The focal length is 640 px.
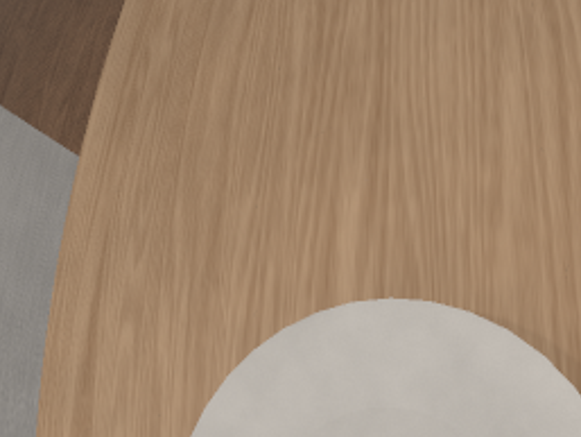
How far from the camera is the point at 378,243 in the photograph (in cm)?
30.3

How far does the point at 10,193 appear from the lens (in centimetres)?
71.0

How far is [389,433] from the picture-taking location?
0.26m

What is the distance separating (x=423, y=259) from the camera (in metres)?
0.29

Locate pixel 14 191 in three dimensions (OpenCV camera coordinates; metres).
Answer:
(-0.327, -0.038, 0.716)

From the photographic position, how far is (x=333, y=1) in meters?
0.39

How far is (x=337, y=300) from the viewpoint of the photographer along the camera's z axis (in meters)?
0.30

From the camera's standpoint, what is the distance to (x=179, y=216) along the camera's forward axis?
0.38m

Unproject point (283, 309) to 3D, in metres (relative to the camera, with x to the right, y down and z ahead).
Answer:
(-0.004, 0.044, 0.316)

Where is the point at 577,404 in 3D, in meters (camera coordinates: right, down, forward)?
(0.103, 0.068, 0.210)

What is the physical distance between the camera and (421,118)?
1.047ft

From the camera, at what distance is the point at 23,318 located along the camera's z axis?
2.281ft
